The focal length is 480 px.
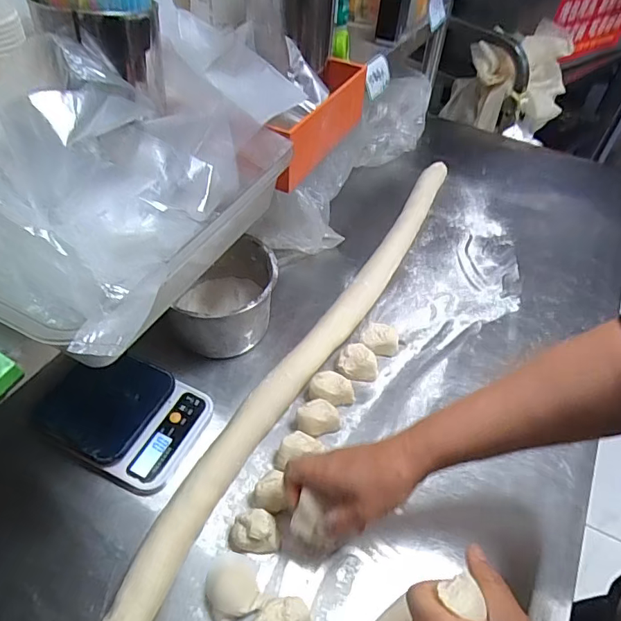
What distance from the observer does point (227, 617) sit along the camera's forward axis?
1.488 ft

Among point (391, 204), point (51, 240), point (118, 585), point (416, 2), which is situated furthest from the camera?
point (391, 204)

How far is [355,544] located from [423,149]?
0.821 m

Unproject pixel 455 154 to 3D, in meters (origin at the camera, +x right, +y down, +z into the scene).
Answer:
(0.311, -0.333, 1.029)

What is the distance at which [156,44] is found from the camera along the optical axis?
0.420m

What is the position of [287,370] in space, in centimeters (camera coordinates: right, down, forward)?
(-3.0, 7.8, 62.2)

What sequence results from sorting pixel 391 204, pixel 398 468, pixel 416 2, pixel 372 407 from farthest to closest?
pixel 391 204, pixel 416 2, pixel 372 407, pixel 398 468

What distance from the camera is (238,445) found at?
551 mm

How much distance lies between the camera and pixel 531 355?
27.13 inches

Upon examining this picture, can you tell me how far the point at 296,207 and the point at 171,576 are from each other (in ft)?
1.731

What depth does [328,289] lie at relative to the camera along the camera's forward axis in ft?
2.540

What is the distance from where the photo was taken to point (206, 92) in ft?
1.501

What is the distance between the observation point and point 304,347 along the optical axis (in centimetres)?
64.0

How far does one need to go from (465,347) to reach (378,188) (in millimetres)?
455

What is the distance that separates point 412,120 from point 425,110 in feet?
0.121

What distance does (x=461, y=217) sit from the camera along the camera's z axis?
901mm

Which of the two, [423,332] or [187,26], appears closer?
[187,26]

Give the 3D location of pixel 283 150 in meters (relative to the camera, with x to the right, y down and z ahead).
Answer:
(-0.025, -0.149, 0.447)

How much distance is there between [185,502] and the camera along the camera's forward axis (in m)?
0.498

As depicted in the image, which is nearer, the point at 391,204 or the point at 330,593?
the point at 330,593

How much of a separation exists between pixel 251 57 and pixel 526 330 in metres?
0.532

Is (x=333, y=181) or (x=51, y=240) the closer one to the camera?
(x=51, y=240)

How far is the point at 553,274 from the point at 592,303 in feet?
0.252
